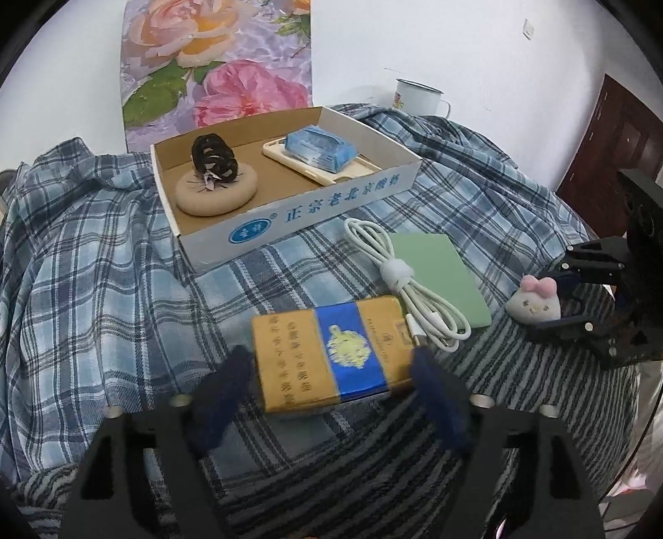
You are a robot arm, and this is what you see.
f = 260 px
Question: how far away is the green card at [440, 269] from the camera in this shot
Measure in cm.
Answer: 18.2

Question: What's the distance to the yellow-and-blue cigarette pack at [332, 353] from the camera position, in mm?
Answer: 118

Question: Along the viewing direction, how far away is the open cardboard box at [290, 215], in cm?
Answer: 18.1

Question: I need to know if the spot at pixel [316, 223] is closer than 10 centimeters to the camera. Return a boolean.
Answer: False

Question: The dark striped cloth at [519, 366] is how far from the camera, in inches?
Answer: 4.8

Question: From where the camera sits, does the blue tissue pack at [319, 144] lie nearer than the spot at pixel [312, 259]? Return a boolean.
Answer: False

